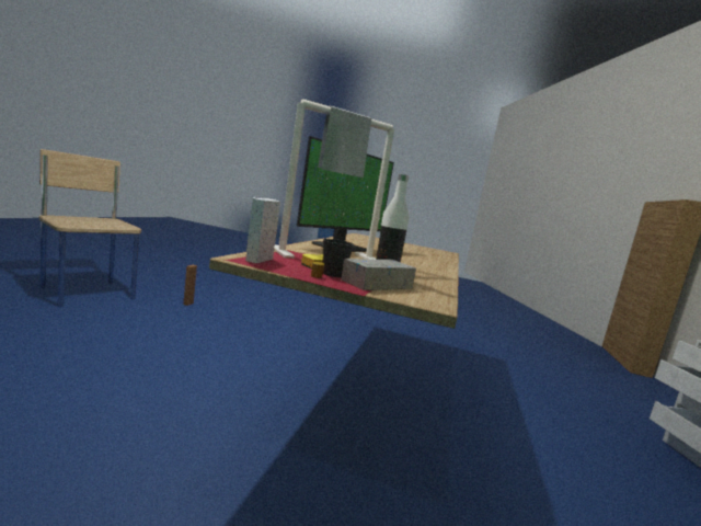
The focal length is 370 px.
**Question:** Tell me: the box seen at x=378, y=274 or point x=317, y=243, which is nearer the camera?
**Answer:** the box seen at x=378, y=274

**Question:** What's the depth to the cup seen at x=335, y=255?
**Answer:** roughly 97.8 cm

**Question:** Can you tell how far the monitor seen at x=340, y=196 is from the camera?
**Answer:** roughly 149.0 cm

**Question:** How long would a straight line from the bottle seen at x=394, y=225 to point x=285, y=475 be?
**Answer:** roughly 84.2 cm

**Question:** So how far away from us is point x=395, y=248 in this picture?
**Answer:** roughly 107.2 cm

